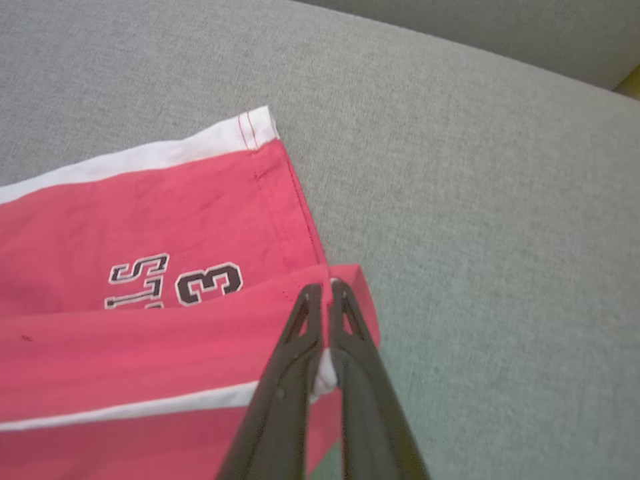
distance camera the spot at pixel (34, 109) 0.197 m.
Which is closer to where the photo was taken from, the spot at pixel (628, 218) or the spot at pixel (629, 84)? The spot at pixel (628, 218).
How much distance lies between the spot at pixel (628, 218) and the spot at pixel (34, 109), point to point? 0.357 m.
